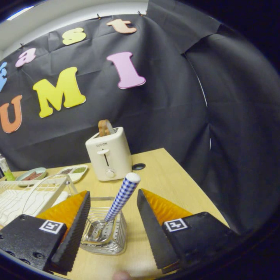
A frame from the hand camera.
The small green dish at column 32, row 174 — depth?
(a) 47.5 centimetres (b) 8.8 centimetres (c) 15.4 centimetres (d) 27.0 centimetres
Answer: a
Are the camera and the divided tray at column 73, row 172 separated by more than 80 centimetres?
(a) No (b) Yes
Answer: a
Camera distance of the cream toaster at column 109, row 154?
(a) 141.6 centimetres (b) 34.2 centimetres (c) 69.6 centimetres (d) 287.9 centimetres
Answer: b
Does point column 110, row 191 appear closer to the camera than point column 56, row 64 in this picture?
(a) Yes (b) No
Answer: a
